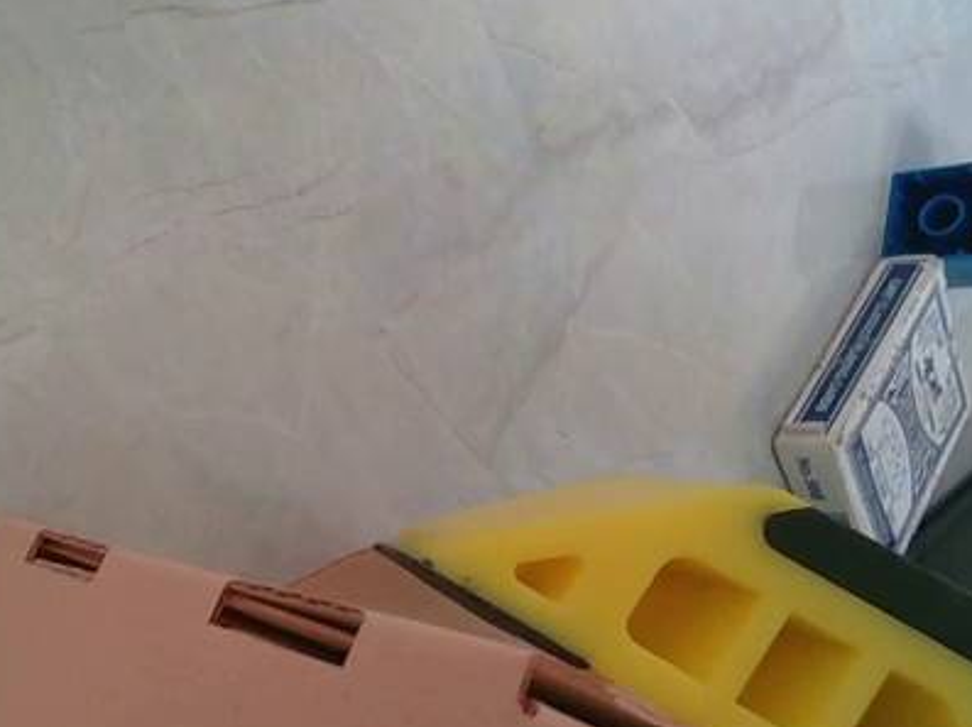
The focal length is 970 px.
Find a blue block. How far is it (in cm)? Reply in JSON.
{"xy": [965, 214], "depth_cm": 31.0}
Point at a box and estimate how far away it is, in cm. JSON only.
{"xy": [867, 434], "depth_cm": 28.8}
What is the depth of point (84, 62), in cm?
14.4
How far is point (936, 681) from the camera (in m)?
0.092
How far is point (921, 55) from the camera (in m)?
0.332
